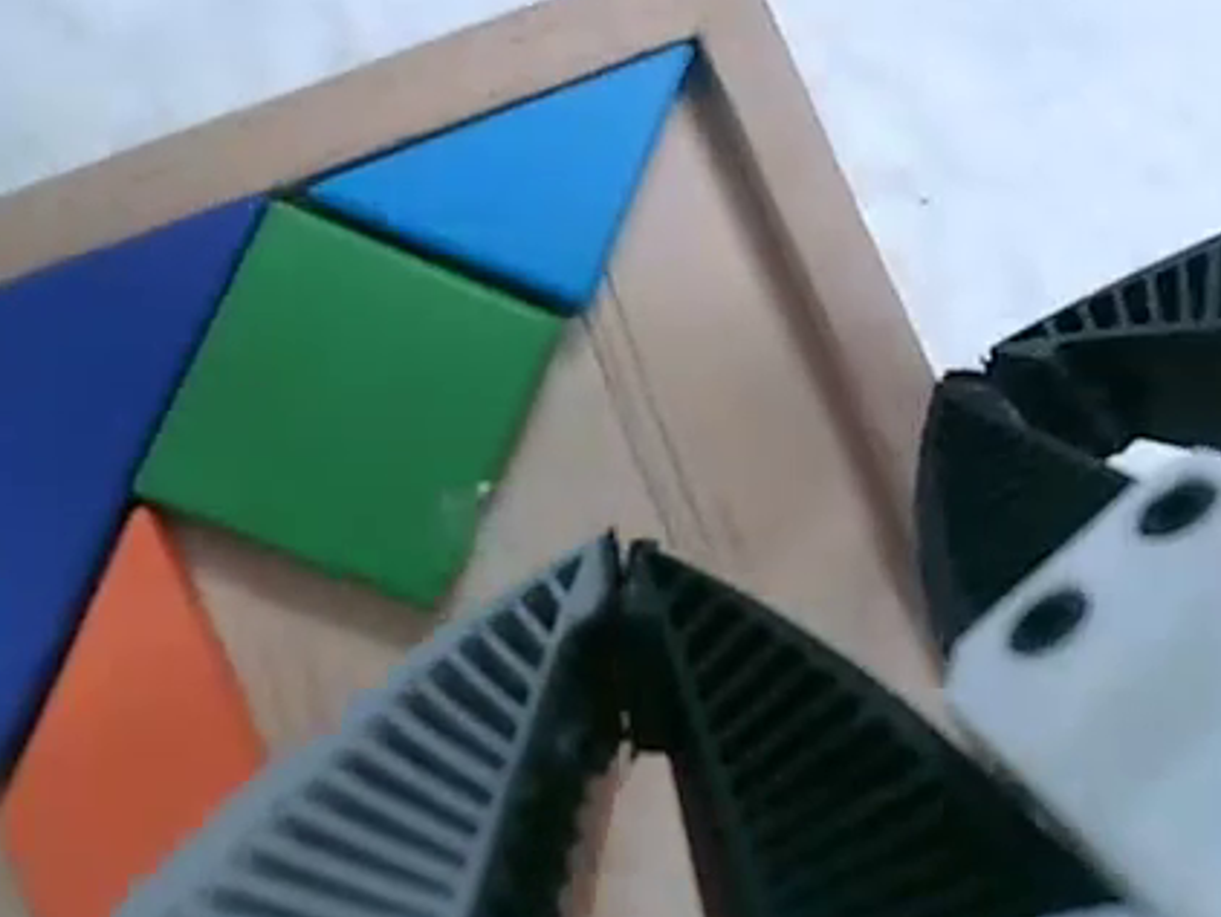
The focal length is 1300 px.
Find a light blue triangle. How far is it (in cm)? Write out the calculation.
Location: (525, 172)
Opposite edges: (496, 110), (569, 305)
Apparent size = sqrt((569 - 496)**2 + (305 - 110)**2) = 208 px
Physical size ~ 2.6 cm
Distance from the camera = focal length * physical size / apparent size = 1300 * 2.6 / 208 = 16.2 cm
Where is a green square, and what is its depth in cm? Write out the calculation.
Location: (351, 394)
Opposite edges: (287, 553), (413, 255)
Apparent size = sqrt((413 - 287)**2 + (553 - 255)**2) = 324 px
Physical size ~ 3.7 cm
Distance from the camera = focal length * physical size / apparent size = 1300 * 3.7 / 324 = 14.8 cm
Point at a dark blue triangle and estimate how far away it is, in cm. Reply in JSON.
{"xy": [4, 435], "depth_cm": 15.0}
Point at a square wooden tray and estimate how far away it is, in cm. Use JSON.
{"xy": [800, 172], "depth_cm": 17.1}
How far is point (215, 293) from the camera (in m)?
0.15
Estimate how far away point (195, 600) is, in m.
0.15
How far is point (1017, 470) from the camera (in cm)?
12.1
